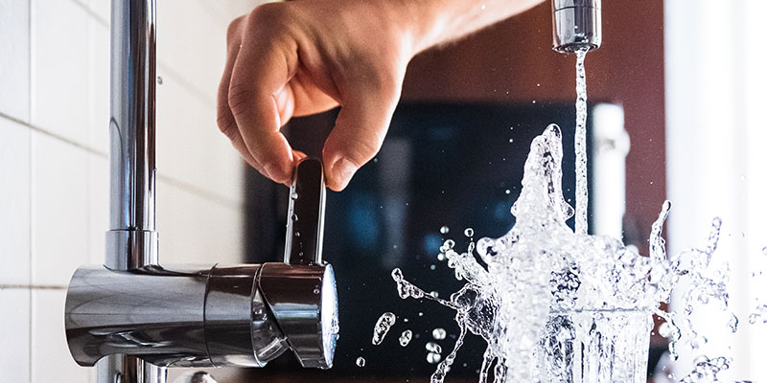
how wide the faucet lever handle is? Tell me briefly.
roughly 2.0 centimetres
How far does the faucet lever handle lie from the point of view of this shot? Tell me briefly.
Its depth is about 67.1 centimetres.
